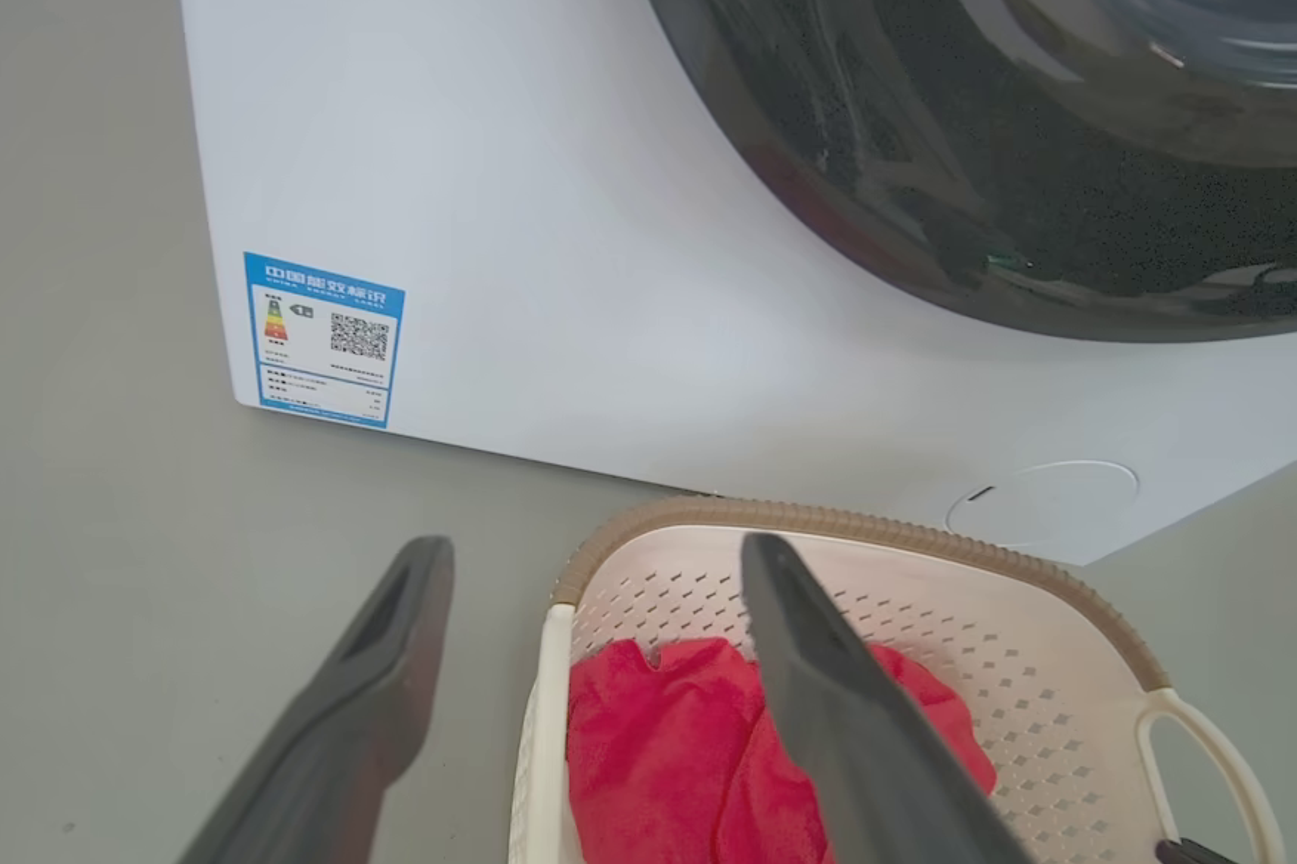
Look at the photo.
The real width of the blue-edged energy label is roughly 2.9 inches.
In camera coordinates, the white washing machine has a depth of 12.9 inches.
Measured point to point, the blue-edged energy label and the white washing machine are 5.4 inches apart.
